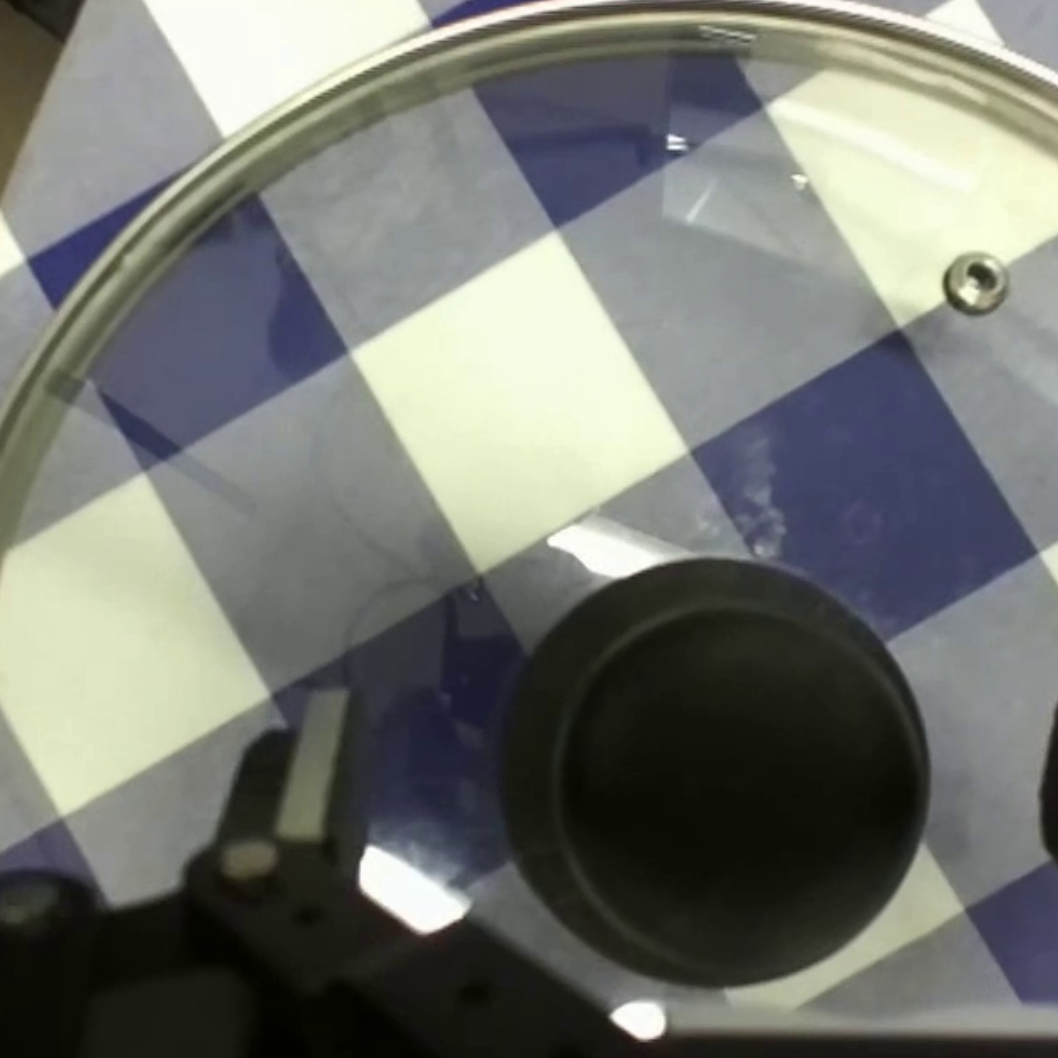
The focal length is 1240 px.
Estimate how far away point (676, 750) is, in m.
0.156
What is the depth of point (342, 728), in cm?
14.1
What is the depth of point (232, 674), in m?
0.210
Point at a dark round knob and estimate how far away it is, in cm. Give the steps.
Location: (710, 727)
Edges: (715, 559), (715, 986)
Apparent size = 986 - 559 = 427 px
Actual size: about 5.5 cm
Distance from the camera = focal length * actual size / apparent size = 1240 * 5.5 / 427 = 16.0 cm
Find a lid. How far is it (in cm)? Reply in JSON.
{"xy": [694, 286], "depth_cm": 20.8}
